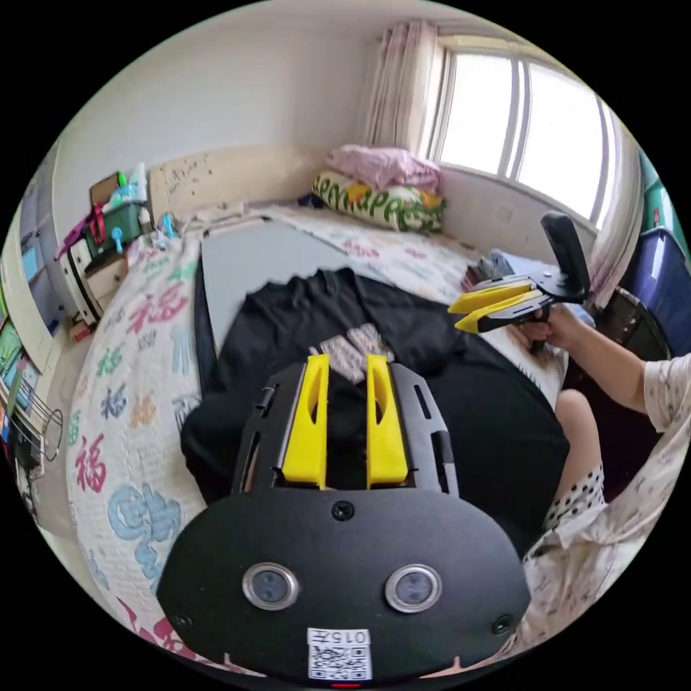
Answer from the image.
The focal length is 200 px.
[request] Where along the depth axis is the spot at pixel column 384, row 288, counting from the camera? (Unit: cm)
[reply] Approx. 73.2 centimeters.
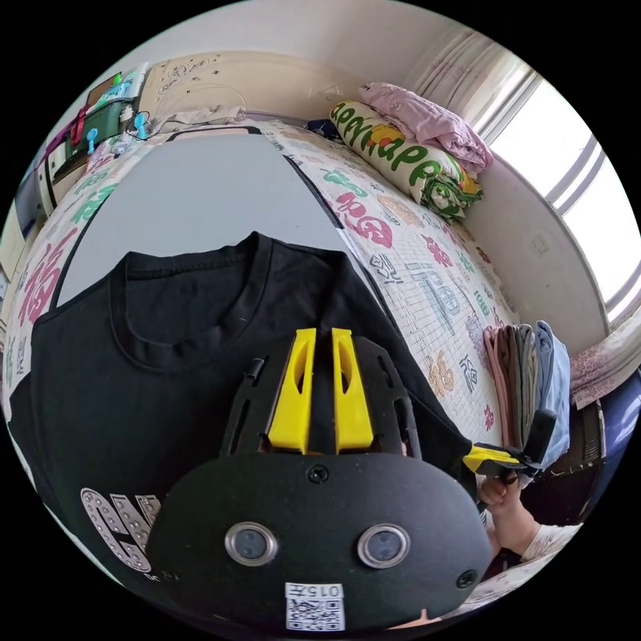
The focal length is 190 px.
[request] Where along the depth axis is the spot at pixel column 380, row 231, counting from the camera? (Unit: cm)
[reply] Approx. 56.8 centimeters.
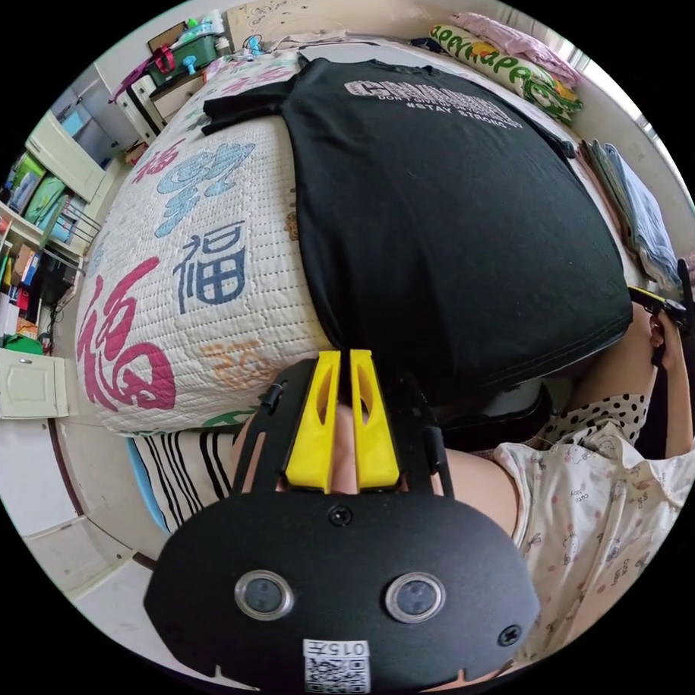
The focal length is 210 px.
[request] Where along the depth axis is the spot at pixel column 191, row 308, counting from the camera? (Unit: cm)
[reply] Approx. 24.1 centimeters.
